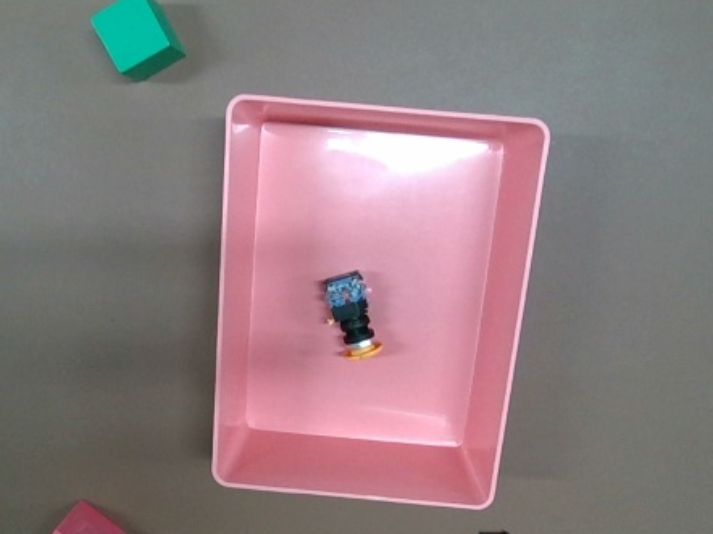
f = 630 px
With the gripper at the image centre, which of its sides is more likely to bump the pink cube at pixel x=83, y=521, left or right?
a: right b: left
b
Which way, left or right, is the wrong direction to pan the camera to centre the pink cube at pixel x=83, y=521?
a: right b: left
a
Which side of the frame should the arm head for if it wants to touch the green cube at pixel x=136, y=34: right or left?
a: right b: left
b
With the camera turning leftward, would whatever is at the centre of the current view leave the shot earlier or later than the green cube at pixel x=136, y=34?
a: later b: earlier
b
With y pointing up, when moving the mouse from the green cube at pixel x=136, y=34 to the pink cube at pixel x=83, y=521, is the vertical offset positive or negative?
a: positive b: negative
b
